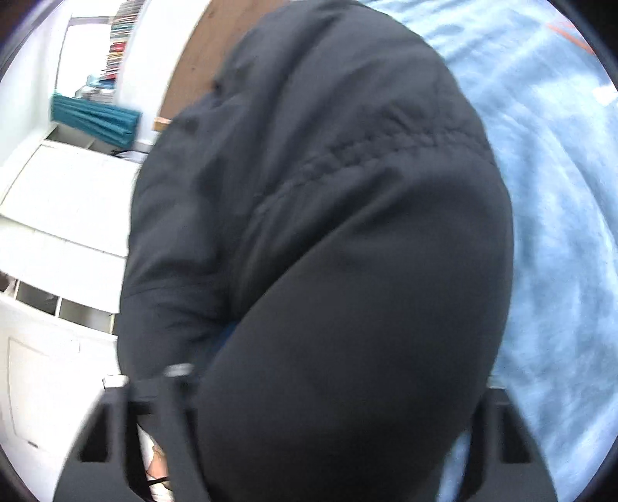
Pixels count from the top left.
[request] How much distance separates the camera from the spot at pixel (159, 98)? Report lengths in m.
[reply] 1.083 m
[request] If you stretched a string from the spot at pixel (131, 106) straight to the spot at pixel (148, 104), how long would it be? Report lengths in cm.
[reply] 15.9 cm
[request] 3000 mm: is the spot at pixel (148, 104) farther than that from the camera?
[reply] no
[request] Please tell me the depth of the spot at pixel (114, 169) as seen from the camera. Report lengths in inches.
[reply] 46.0 in
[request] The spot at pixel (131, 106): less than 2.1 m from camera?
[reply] yes
